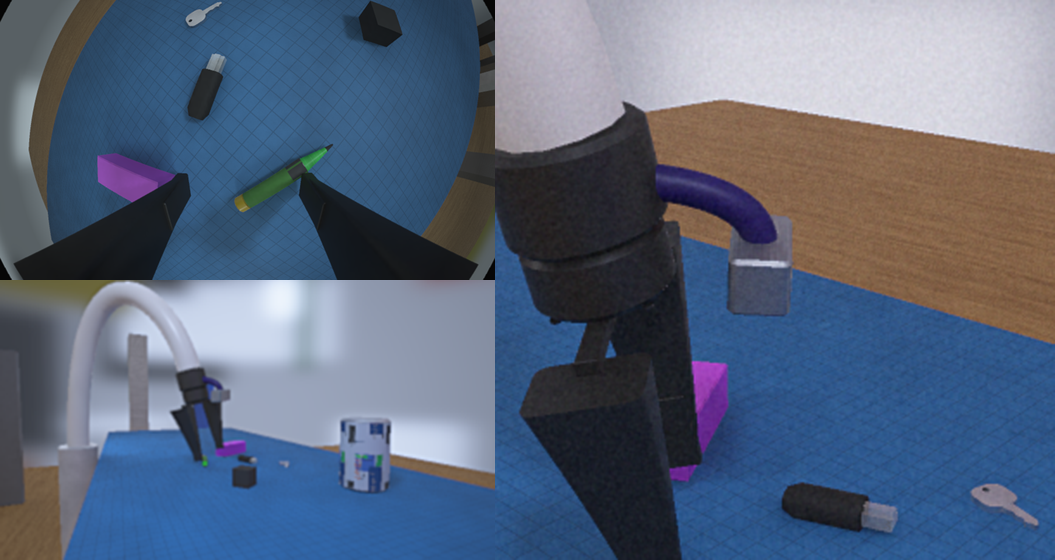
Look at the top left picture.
What's the fingertip-to-target distance if the target is the key?
A: 1 inch
B: 2 inches
C: 6 inches
D: 4 inches
C
What two moves in the plane perpendicular to the gripper's axis would put the TCP in line with the plug?
A: left by 1 inch, then down by 3 inches
B: right by 1 inch, then up by 3 inches
C: right by 1 inch, then down by 3 inches
D: left by 1 inch, then up by 3 inches
D
